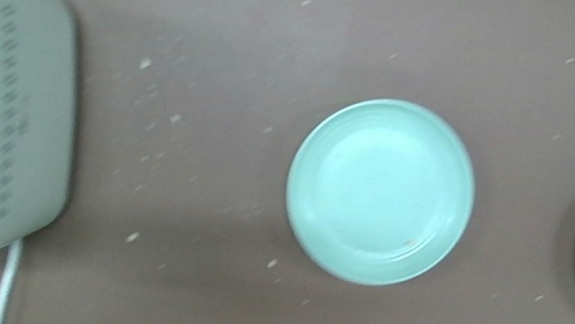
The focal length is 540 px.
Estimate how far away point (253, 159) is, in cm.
57.8
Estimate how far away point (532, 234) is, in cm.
61.5
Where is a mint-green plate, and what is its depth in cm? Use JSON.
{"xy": [380, 183], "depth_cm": 58.7}
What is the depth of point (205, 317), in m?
0.586
